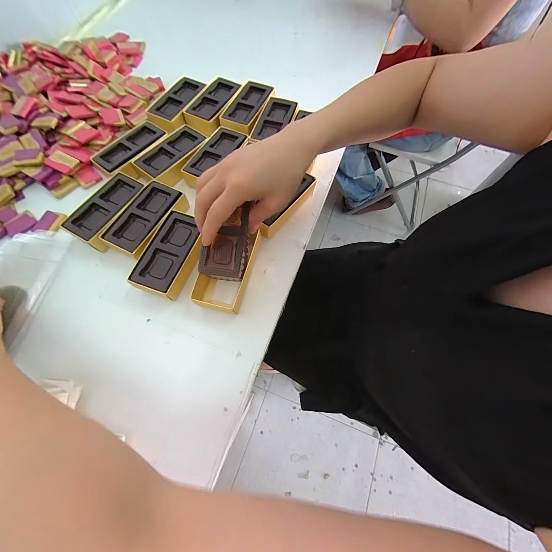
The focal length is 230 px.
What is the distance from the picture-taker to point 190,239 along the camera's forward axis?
317 mm

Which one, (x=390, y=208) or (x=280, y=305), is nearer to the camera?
(x=280, y=305)

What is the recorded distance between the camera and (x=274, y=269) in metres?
0.327

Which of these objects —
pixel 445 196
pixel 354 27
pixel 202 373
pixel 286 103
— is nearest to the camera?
pixel 202 373

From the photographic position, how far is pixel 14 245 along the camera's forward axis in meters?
0.328

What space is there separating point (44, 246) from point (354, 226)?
1.156 m

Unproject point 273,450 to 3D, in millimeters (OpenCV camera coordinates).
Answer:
(-11, 627, 834)

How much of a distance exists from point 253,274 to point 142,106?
39.5 cm

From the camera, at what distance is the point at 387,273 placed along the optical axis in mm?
425

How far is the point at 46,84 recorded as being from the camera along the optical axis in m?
0.419

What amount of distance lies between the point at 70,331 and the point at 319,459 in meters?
0.906

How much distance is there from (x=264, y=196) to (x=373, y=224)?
1.094 meters

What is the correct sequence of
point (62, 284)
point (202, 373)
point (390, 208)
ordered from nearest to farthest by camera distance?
point (202, 373) → point (62, 284) → point (390, 208)

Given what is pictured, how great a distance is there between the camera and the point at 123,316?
300 mm

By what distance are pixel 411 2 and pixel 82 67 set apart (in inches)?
27.63

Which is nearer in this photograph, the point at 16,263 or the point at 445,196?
the point at 16,263

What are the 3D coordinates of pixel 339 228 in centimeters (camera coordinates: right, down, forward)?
(32.7, -24.4, 120.0)

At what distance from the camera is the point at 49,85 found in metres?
0.419

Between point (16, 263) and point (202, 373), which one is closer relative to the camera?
point (202, 373)

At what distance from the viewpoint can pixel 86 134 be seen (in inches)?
15.32

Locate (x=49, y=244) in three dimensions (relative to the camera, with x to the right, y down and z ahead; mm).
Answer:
(-323, -45, 330)

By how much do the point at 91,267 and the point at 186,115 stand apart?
0.295m

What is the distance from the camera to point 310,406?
0.477 metres
